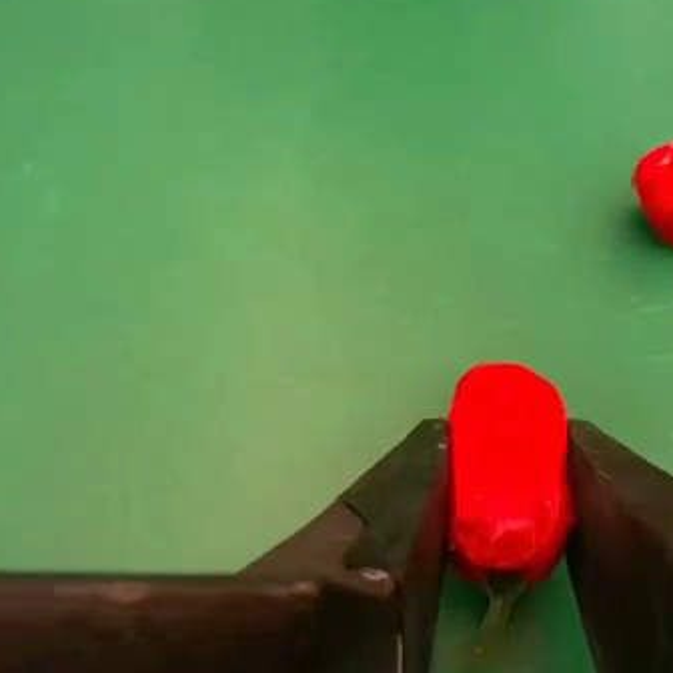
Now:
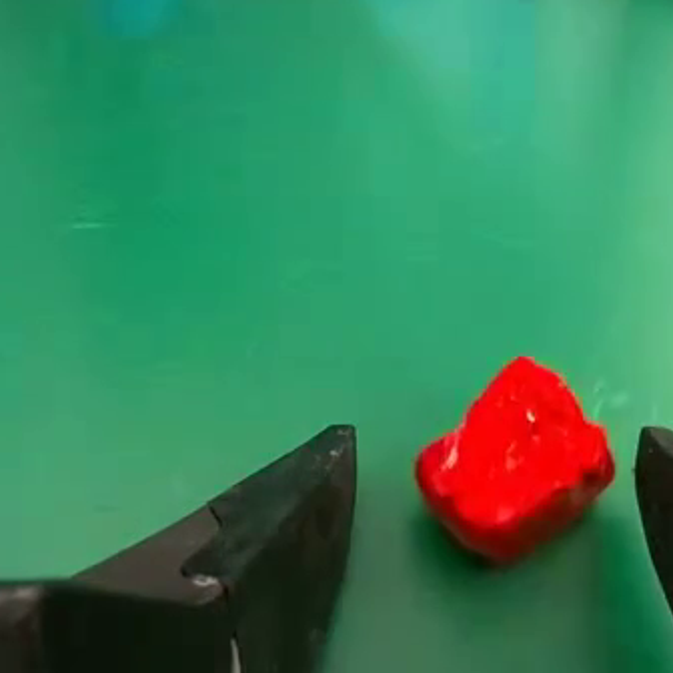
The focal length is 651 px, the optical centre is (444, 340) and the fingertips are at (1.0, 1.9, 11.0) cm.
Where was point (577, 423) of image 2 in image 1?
out of view
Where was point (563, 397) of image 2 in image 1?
out of view
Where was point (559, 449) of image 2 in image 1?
out of view
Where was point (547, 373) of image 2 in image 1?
out of view
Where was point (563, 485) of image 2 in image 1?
out of view
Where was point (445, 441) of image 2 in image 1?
[663, 150]
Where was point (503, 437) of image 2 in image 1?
out of view
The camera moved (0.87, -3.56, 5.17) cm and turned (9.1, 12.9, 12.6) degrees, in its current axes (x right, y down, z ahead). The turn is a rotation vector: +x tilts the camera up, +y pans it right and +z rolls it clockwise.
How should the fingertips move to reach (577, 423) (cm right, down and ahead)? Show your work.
Match in image 1: out of view, so can't triangulate
Depth by eye: about 10.6 cm
Right of the camera = (x - centre x) * depth / focal length = (577 - 444) * 10.6 / 651 = 2.2 cm
Down from the camera = (y - centre y) * depth / focal length = (423 - 340) * 10.6 / 651 = 1.4 cm
From the fingertips = (right, down, depth) - fingertips = (2.2, 1.4, 10.6) - (1.0, 1.9, 11.0) = (1.2, -0.5, -0.4) cm
Between the fingers? yes
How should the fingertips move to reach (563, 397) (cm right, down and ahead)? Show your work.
Match in image 1: out of view, so can't triangulate
Depth by eye: about 10.8 cm
Right of the camera = (x - centre x) * depth / focal length = (563 - 444) * 10.8 / 651 = 2.0 cm
Down from the camera = (y - centre y) * depth / focal length = (397 - 340) * 10.8 / 651 = 0.9 cm
From the fingertips = (right, down, depth) - fingertips = (2.0, 0.9, 10.8) - (1.0, 1.9, 11.0) = (1.0, -1.0, -0.2) cm
Between the fingers? yes
